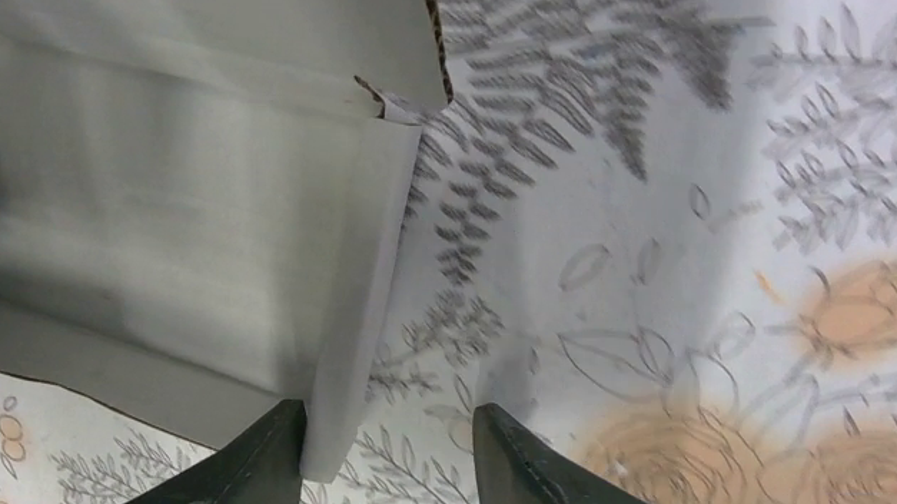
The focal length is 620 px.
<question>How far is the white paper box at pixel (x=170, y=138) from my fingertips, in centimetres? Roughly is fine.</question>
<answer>roughly 9 cm</answer>
